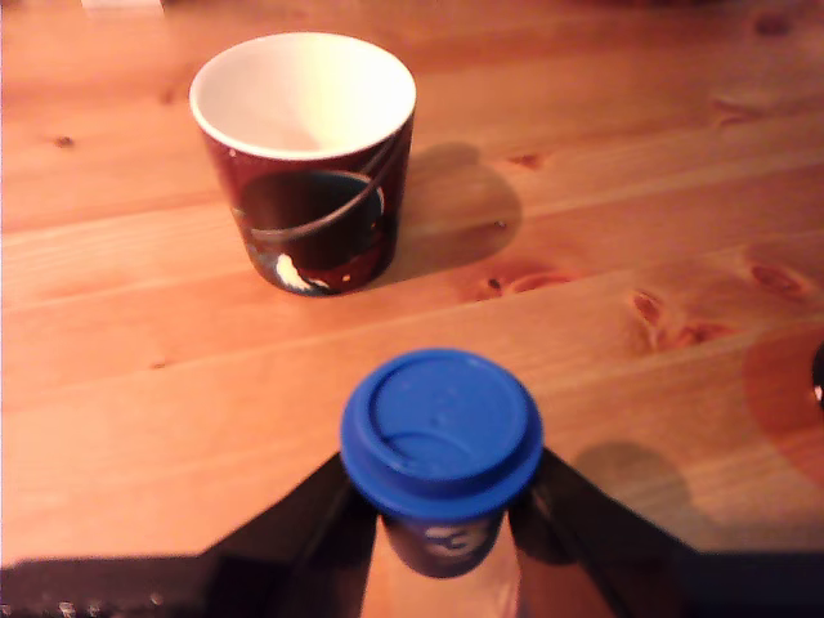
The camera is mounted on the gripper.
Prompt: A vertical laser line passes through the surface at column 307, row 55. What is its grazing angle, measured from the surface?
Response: 12°

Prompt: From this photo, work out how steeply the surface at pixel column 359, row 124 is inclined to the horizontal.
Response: 85°

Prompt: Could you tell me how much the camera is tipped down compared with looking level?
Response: 51°

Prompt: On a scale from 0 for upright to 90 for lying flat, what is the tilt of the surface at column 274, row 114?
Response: 5°

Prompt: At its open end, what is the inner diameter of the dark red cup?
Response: 8 centimeters

